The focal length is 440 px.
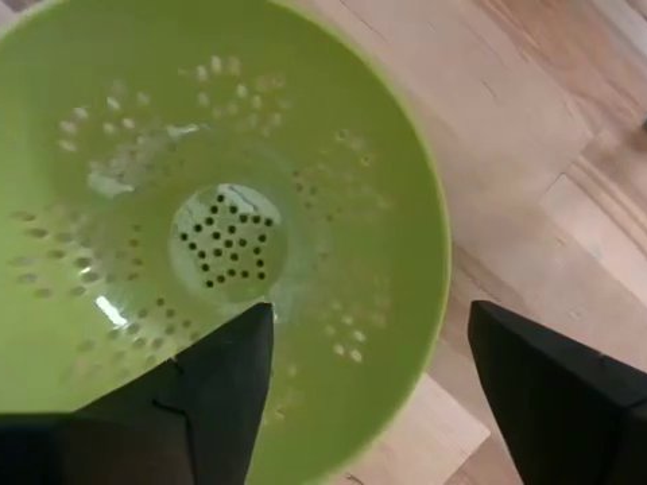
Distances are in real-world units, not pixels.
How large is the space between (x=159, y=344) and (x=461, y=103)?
0.16 metres

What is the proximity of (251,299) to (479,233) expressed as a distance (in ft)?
0.34

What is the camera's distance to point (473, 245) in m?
0.19

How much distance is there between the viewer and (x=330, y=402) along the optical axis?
141 millimetres

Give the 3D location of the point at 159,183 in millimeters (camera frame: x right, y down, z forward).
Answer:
(-65, -23, 176)

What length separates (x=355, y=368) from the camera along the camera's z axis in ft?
0.47

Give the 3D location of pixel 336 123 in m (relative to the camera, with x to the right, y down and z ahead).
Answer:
(0.004, -0.038, 0.139)

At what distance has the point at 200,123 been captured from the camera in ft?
0.53

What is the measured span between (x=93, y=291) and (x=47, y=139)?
0.06 meters

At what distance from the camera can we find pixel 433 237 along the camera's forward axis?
0.12 meters

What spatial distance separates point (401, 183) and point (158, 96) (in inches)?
3.46

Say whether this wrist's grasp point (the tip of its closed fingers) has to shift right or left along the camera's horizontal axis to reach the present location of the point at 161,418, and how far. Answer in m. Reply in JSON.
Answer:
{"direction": "left", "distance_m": 0.035}

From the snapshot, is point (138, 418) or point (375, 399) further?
point (375, 399)

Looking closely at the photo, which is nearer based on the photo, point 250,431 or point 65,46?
point 250,431

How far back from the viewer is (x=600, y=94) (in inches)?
7.25

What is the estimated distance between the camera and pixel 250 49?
0.432 ft

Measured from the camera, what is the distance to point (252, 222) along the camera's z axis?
0.619 feet

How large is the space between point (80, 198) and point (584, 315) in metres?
0.21

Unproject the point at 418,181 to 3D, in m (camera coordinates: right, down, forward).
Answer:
(0.027, -0.017, 0.123)

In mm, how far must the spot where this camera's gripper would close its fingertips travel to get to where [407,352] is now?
25

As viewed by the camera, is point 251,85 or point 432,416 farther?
point 432,416

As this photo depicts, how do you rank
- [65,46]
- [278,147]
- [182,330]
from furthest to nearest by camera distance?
[182,330] > [278,147] > [65,46]

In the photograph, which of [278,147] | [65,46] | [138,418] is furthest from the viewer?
[278,147]

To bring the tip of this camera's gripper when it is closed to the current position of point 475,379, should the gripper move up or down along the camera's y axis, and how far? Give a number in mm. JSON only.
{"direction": "down", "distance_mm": 43}

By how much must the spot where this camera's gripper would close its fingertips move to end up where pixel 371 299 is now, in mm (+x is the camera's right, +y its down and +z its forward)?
(2, 1, 40)

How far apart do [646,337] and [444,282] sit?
0.456ft

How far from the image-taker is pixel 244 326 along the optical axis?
8.9 cm
